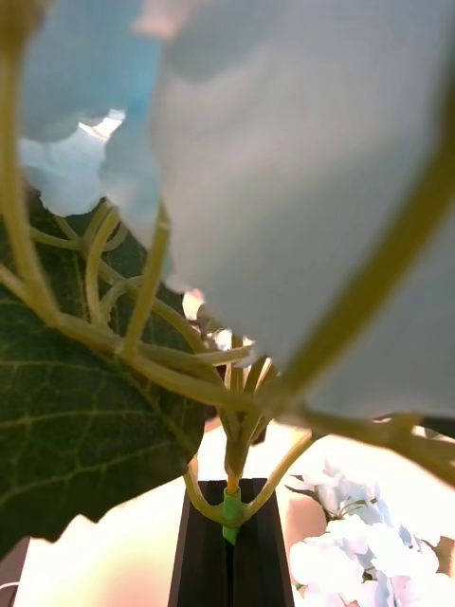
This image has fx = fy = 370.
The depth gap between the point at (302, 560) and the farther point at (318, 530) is 11.3 centimeters.
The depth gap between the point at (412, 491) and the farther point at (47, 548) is 12.0 centimeters.
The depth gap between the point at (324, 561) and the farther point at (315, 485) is 8.2 centimeters.
